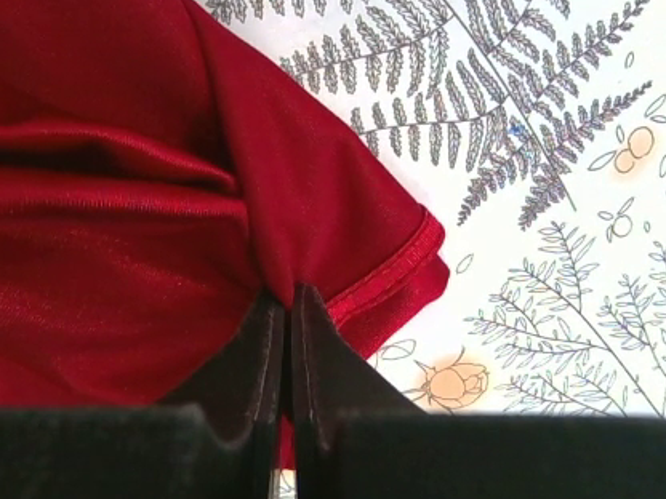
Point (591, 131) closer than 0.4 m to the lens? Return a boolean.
true

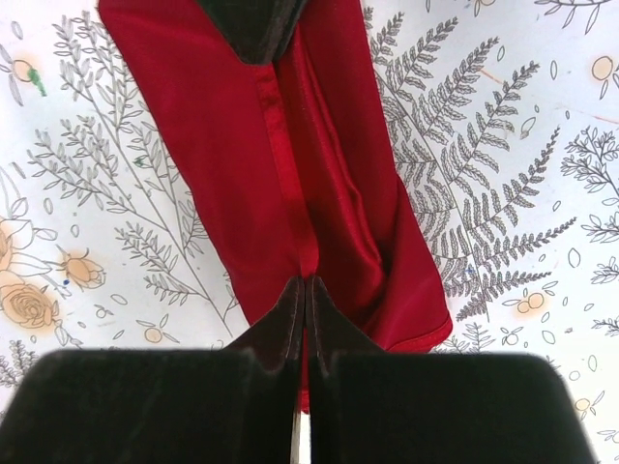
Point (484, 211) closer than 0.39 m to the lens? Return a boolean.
true

